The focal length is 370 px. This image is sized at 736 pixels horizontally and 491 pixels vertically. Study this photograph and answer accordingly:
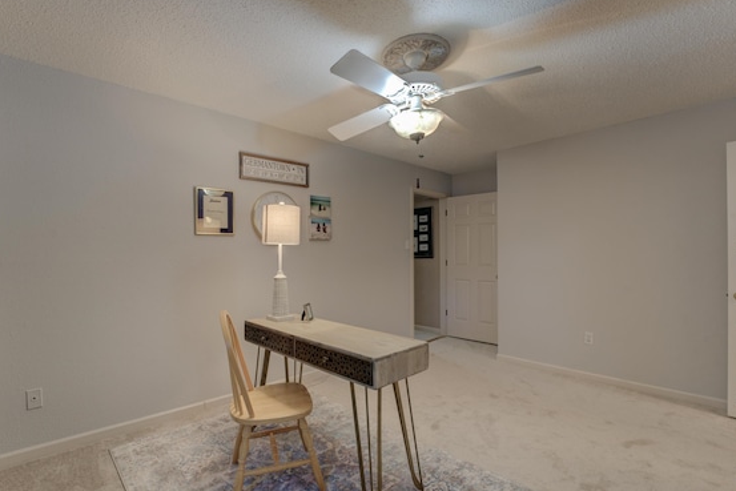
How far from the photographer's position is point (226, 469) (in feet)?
6.33

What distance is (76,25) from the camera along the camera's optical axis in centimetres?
173

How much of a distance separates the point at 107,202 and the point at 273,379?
185 centimetres

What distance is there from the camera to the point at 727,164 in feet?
9.00

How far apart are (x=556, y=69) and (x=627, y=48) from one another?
1.12 feet

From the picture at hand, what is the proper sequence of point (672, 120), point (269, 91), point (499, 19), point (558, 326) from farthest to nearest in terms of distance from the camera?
1. point (558, 326)
2. point (672, 120)
3. point (269, 91)
4. point (499, 19)

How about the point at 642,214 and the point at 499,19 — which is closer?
the point at 499,19

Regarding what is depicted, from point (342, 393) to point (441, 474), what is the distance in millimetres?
1313

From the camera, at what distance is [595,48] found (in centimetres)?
207

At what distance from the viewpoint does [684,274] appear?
9.88 feet

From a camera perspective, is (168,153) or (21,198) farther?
(168,153)

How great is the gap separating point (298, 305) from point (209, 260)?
90cm

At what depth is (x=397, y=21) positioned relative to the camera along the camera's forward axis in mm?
1772

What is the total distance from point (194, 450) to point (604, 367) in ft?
11.1

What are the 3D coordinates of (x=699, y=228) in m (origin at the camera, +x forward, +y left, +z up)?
(2.95, -2.52, 0.13)

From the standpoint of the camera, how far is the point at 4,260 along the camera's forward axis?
194cm

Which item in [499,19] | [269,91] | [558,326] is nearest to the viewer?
[499,19]

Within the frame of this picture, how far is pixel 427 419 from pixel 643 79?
103 inches

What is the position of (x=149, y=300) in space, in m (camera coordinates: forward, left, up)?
(2.44, 1.50, -0.38)

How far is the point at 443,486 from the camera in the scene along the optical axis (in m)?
1.83

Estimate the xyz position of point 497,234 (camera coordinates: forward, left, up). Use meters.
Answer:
(4.42, -1.50, 0.12)

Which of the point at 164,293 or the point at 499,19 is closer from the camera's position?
the point at 499,19

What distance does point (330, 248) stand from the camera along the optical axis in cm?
358
